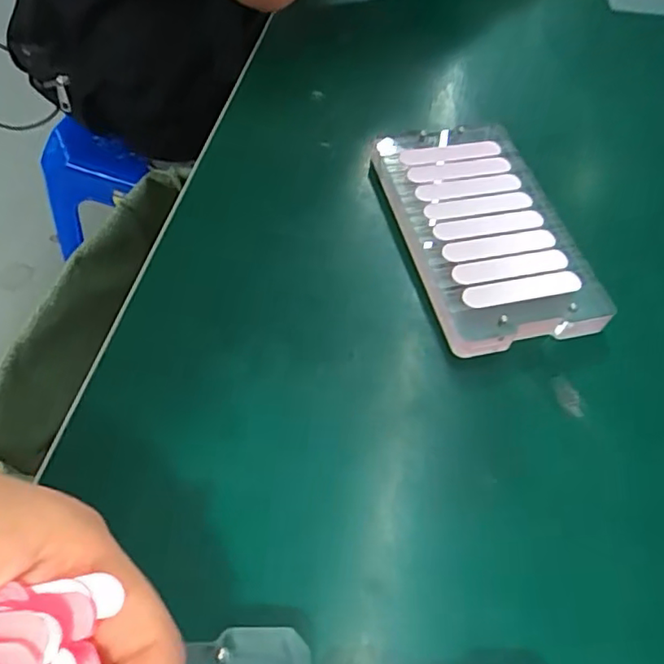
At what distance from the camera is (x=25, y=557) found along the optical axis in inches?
4.98

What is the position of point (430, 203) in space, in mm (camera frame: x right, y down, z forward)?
(44, -58, 257)

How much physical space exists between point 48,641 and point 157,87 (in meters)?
0.596

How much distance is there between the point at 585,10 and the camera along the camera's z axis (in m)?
0.407

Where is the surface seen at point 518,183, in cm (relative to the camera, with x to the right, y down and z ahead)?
(8.7, -6.9, 26.9)

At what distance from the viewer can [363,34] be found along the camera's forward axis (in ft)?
1.314

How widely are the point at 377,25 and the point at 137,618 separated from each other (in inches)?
15.20

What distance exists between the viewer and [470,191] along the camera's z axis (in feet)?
0.859

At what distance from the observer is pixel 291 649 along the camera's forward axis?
0.516 feet

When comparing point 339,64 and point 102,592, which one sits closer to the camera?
point 102,592

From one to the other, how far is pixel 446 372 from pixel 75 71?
2.004ft

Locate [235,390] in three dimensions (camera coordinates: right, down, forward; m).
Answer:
(-0.035, 0.021, 0.208)

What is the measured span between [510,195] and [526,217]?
0.57 inches

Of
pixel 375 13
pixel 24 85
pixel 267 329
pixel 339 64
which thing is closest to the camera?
pixel 267 329

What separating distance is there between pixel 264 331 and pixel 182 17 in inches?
14.75

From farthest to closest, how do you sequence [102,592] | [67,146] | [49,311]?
[67,146]
[49,311]
[102,592]

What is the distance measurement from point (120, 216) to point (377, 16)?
0.301 m

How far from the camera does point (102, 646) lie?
4.98 inches

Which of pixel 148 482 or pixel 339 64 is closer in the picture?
pixel 148 482

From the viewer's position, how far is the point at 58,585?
123 mm

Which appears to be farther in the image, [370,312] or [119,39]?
[119,39]

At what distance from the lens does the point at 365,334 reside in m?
0.227

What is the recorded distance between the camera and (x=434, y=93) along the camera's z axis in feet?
1.514
